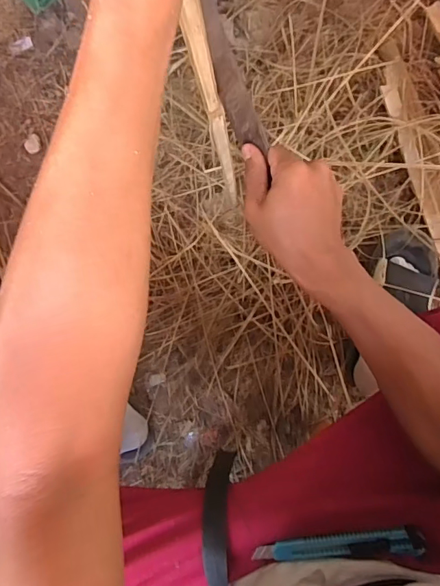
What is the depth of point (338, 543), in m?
0.442
